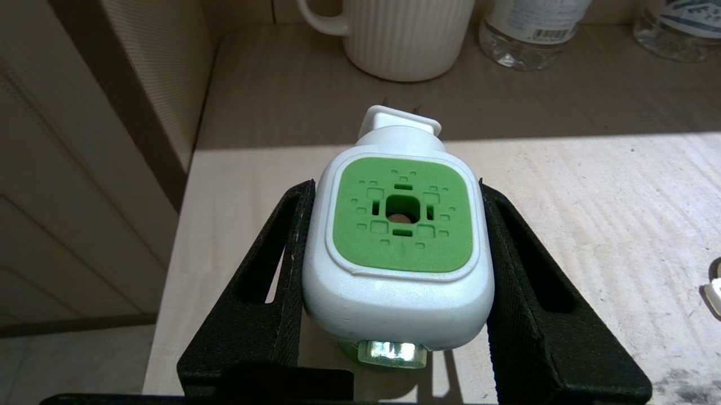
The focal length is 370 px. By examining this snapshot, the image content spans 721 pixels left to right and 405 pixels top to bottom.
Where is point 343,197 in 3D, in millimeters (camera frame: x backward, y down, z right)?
(-98, -3, -4)

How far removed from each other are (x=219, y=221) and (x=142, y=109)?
0.209 feet

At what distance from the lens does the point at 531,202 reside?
0.684 ft

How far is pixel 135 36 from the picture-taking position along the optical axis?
156 millimetres

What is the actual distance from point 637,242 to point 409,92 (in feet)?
0.55

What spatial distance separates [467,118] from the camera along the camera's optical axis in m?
0.25

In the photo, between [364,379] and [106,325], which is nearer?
[364,379]

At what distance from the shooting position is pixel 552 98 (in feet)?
0.89

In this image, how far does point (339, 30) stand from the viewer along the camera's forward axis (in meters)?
0.26

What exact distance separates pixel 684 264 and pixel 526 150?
0.10 metres

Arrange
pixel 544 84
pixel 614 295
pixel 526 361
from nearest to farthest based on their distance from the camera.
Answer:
pixel 526 361
pixel 614 295
pixel 544 84

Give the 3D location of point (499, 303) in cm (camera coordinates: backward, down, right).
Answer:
(-9.0, 2.3, 3.4)

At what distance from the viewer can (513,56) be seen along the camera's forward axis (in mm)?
278

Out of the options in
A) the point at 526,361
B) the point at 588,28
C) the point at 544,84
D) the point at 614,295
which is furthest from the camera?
the point at 588,28

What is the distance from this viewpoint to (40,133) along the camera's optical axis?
0.43 m

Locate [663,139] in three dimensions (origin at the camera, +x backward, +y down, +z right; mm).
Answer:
(-249, -48, 208)

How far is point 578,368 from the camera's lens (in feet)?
0.22

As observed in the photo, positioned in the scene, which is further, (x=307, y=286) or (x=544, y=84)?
(x=544, y=84)

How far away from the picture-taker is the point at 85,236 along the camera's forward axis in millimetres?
617

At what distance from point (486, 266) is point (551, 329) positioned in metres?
0.02

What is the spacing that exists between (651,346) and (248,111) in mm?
252

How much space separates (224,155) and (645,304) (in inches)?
9.20

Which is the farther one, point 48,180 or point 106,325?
point 106,325
